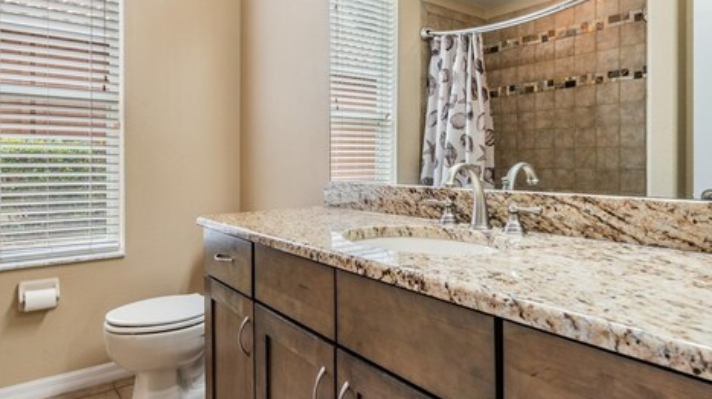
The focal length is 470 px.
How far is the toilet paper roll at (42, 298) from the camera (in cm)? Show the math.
Edges: (21, 301), (58, 298)
Actual size ≈ 16.3 cm
Size in the image = √((58 − 21)² + (301 − 298)²) = 37 px
Distance = focal length × actual size ÷ size in the image = 470 × 16.3 ÷ 37 = 207.1 cm
